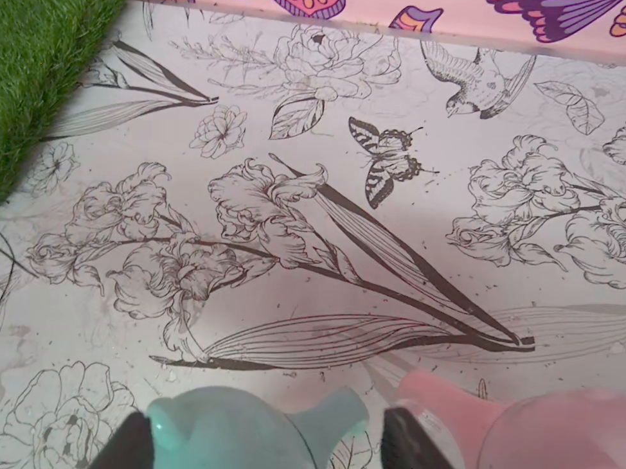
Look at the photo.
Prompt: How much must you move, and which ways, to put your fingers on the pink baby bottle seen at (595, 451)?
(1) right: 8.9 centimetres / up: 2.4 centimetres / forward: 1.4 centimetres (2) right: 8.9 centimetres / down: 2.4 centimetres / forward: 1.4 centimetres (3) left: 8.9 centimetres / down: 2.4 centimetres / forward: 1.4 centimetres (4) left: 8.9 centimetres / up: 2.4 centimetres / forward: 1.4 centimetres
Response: 2

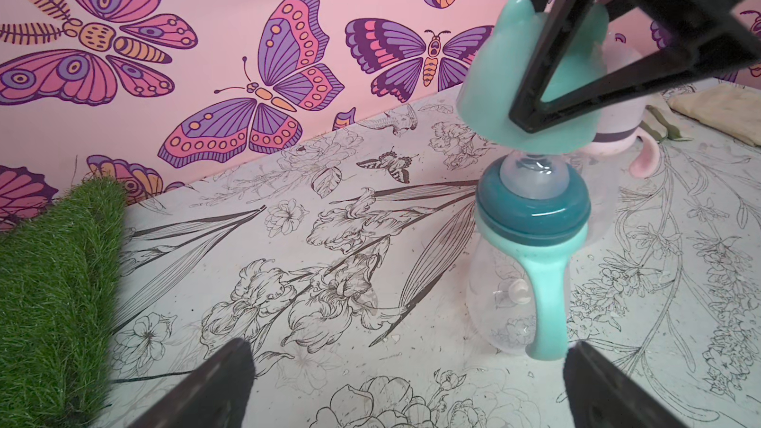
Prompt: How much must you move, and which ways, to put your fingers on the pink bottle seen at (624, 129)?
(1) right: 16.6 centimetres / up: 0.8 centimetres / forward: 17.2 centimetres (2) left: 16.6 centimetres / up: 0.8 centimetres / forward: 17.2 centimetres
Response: 1

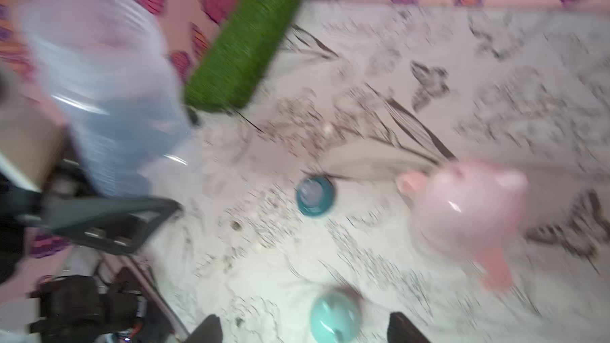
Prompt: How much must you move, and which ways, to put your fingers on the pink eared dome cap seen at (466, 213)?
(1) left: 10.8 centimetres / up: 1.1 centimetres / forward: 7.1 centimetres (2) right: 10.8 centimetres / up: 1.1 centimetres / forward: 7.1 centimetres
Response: 2

